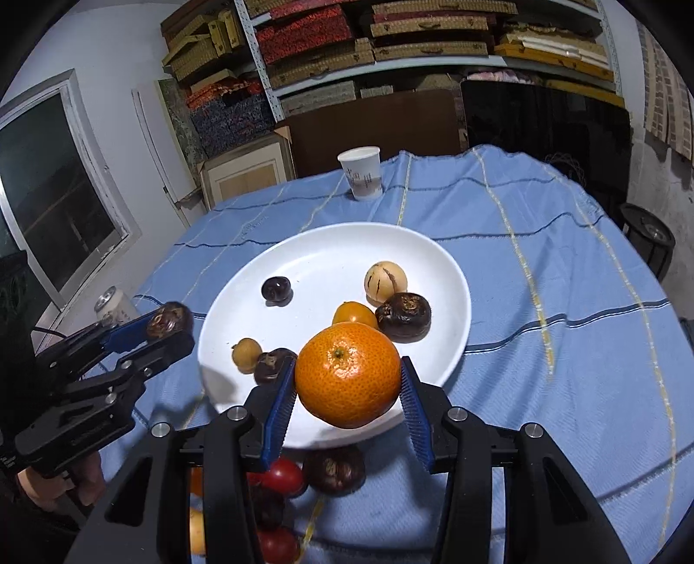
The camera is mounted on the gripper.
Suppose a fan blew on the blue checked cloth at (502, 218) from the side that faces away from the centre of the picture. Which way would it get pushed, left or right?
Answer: left
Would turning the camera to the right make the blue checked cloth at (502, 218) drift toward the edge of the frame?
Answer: no
